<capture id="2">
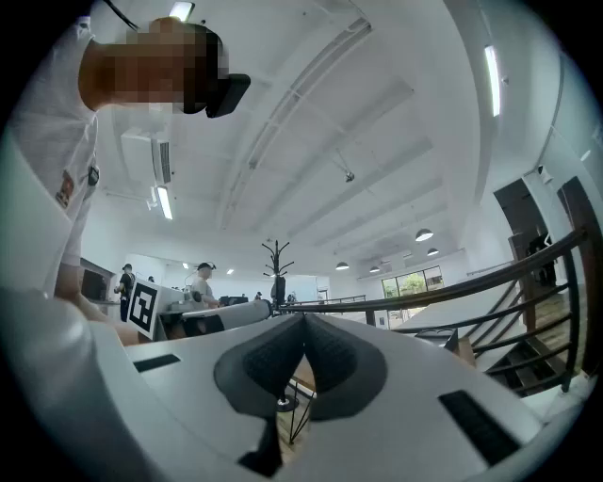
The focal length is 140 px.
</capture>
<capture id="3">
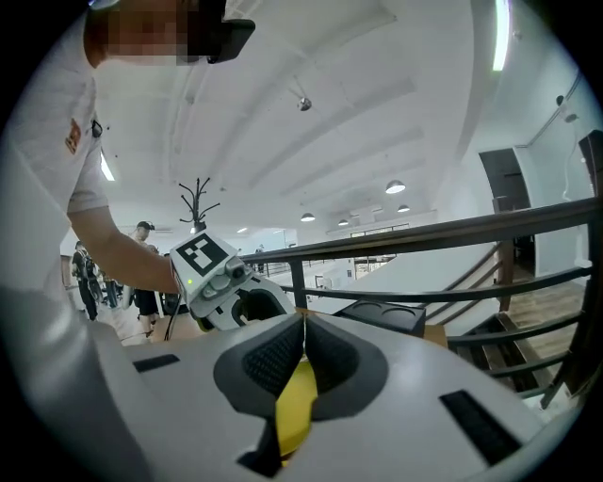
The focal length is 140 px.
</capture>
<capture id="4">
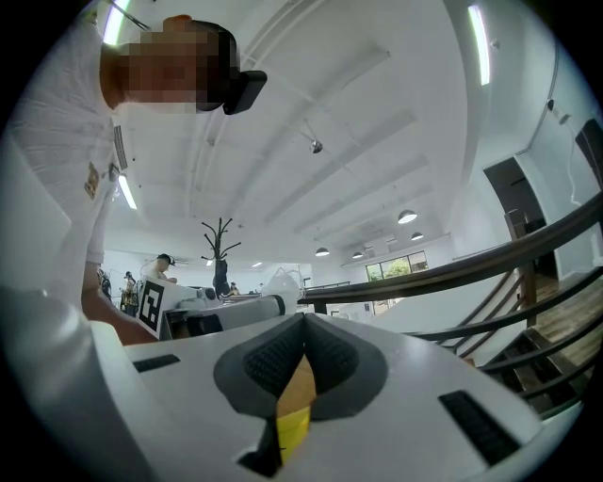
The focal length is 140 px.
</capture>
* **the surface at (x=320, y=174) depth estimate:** 4.2 m
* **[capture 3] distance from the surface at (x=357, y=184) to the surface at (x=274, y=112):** 4.8 m
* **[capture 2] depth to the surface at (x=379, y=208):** 5.2 m
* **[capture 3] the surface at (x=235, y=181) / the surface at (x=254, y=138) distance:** 2.2 m
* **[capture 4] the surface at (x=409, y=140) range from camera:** 2.9 m
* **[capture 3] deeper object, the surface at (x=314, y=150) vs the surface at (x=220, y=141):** The surface at (x=314, y=150)
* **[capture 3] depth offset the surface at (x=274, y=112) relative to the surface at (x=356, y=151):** -1.6 m
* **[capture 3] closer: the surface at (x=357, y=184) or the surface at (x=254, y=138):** The surface at (x=254, y=138)
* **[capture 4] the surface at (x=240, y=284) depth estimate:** 6.6 m
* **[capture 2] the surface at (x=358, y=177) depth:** 3.9 m
